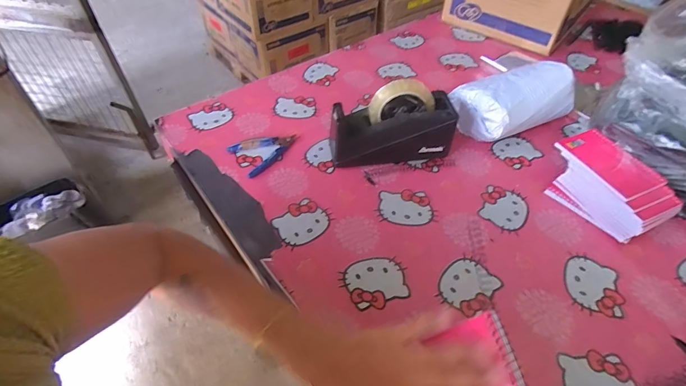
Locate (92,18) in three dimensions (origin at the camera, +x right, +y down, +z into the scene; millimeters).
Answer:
(-962, -671, 1476)

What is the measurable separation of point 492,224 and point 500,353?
0.309m

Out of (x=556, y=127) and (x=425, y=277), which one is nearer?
(x=425, y=277)

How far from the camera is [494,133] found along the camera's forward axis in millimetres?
653

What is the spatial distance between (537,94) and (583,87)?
22.3cm

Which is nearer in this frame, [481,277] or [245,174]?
[481,277]

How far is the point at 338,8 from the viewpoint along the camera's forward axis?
2.185m

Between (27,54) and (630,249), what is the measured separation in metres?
2.286

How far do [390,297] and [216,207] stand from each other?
0.306m

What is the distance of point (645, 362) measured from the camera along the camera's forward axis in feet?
1.488

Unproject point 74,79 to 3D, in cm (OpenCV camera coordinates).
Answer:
(-130.2, -55.0, 186.8)

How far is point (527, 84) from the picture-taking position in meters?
0.669

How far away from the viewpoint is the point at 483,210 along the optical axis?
60.4 centimetres

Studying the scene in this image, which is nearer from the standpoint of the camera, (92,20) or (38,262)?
(38,262)

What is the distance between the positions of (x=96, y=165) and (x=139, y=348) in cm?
102.3

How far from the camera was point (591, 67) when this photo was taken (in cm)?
89.5

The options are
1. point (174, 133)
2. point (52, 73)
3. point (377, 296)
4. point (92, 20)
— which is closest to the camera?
point (377, 296)

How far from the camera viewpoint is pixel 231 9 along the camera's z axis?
200.5 cm

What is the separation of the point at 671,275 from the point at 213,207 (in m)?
0.671

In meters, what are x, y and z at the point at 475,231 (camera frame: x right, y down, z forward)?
(0.198, 0.057, 0.574)

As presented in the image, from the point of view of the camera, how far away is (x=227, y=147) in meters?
0.679

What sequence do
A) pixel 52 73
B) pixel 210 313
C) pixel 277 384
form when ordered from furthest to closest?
pixel 52 73, pixel 277 384, pixel 210 313

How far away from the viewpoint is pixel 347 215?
0.590 meters
